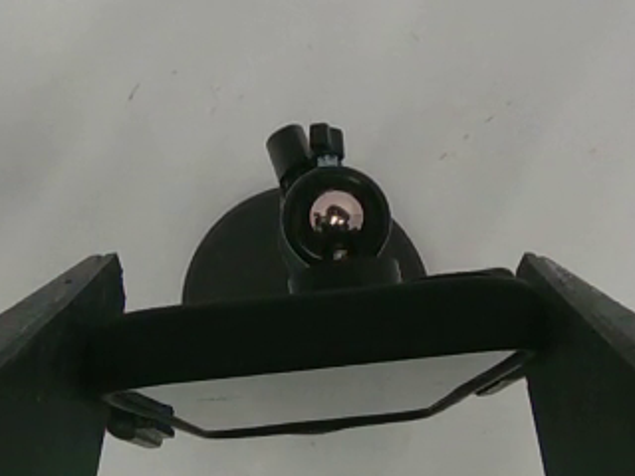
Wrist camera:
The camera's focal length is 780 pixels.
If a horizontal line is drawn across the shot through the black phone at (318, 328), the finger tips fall above it.
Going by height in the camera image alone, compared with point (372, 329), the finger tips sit higher.
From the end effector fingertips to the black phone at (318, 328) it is 2.1 centimetres.
